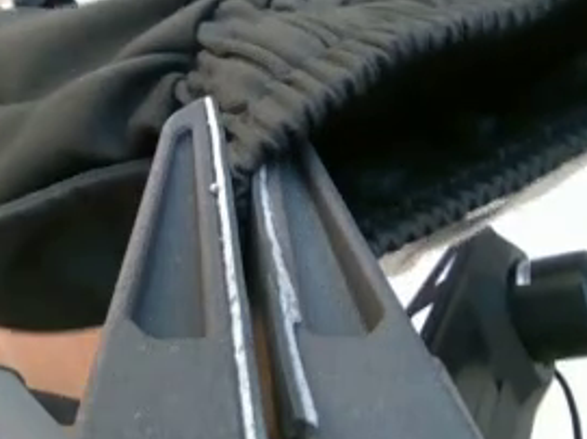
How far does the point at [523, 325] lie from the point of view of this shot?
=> Depth: 62.8 cm.
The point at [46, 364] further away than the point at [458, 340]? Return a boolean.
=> True
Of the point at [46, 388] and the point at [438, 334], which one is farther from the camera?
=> The point at [46, 388].
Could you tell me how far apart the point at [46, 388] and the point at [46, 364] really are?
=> Looks like 4.0 cm.
